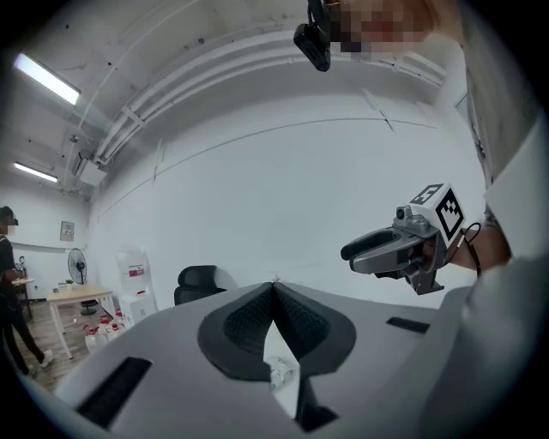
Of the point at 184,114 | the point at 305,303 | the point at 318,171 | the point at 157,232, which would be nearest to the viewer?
the point at 305,303

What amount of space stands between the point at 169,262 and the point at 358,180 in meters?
1.620

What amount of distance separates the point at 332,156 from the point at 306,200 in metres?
0.373

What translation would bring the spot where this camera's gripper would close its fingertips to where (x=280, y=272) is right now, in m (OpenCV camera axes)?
(0.034, 0.272, 0.658)

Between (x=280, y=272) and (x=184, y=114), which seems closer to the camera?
(x=280, y=272)

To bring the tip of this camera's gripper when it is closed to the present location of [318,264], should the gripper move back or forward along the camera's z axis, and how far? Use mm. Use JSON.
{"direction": "forward", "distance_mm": 625}

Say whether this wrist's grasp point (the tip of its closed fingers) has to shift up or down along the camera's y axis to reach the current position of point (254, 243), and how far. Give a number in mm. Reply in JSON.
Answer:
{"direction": "down", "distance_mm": 102}

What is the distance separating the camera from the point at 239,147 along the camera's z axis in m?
0.942

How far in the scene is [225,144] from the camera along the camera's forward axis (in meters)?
0.975

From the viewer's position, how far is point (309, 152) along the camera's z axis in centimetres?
83.3

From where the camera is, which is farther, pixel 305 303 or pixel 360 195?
pixel 360 195

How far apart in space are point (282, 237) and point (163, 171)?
1421 millimetres

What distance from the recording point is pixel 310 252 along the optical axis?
75.4 centimetres

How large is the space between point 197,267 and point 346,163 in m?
1.279

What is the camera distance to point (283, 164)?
854 mm

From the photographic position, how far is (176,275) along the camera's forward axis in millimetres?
894

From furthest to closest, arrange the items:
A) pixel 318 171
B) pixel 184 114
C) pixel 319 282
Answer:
pixel 184 114 > pixel 318 171 > pixel 319 282

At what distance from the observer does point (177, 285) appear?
881 millimetres

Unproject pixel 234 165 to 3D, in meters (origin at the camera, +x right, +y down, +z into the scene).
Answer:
(-0.302, -0.413, 0.924)

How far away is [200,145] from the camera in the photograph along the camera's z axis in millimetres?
1034

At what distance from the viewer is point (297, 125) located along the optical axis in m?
0.881

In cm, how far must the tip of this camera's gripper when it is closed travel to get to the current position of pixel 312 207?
72.6

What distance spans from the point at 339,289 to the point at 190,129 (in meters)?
1.993

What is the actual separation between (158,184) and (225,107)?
3.553 ft

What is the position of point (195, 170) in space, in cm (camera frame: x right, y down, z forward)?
(-69.4, -43.8, 99.6)

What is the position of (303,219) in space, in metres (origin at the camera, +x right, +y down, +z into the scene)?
(0.179, 0.000, 0.785)
